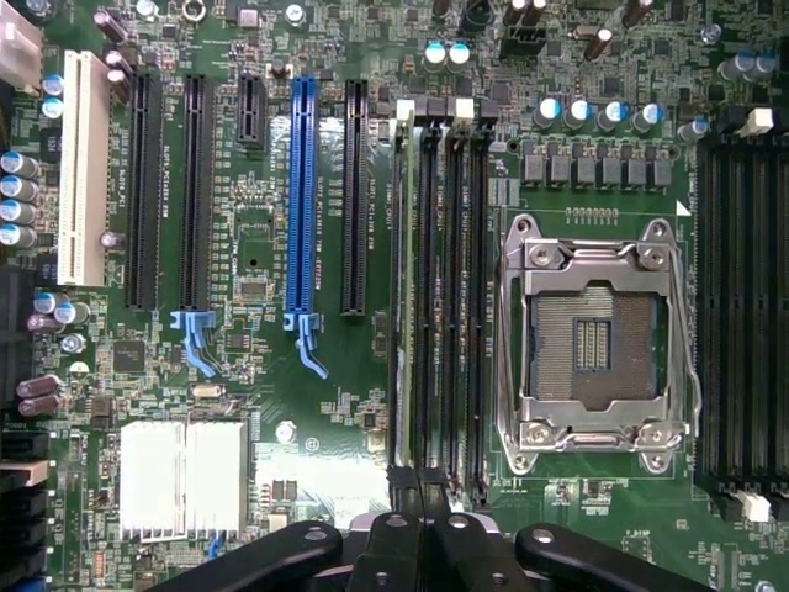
**Question:** Camera-frame coordinates of the heatsink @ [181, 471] (x right, y down, z forward), in mm?
**Answer:** (-79, 64, 181)

**Question:** The camera defines the axes x right, y down, z forward. What's the position of the CPU socket relative to it in mm?
**Answer:** (81, 30, 193)

